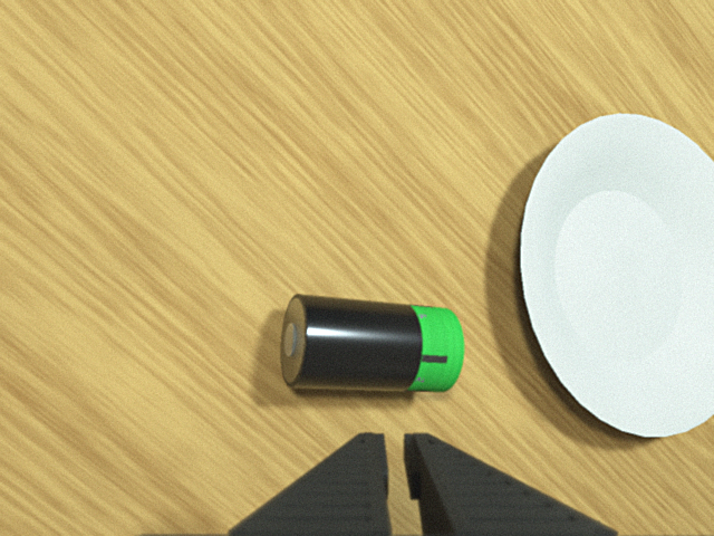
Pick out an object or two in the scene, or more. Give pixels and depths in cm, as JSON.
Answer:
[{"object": "plate", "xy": [626, 273], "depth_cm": 28.1}, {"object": "battery", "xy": [369, 345], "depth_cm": 19.2}]

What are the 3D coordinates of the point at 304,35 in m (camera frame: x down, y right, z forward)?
(-0.096, -0.022, 0.233)

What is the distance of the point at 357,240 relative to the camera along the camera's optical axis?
0.759ft

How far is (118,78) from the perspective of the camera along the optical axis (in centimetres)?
20.3

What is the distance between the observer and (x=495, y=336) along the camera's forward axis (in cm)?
25.2

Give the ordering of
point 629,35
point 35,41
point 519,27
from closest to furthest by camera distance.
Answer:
point 35,41 < point 519,27 < point 629,35

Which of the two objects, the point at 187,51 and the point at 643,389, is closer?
the point at 187,51

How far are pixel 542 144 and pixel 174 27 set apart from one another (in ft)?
0.571

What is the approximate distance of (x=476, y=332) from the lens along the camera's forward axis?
0.248 m

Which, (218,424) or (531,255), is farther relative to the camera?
(531,255)

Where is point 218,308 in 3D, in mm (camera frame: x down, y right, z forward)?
(15, -51, 207)

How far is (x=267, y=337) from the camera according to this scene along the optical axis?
0.212 meters

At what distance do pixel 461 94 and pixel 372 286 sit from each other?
0.332 feet

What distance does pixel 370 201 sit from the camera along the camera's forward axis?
236mm

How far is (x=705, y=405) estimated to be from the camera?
268 millimetres

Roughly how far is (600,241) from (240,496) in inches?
7.93

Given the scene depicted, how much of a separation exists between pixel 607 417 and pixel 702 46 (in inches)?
9.16

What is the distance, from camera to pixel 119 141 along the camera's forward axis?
20.1cm
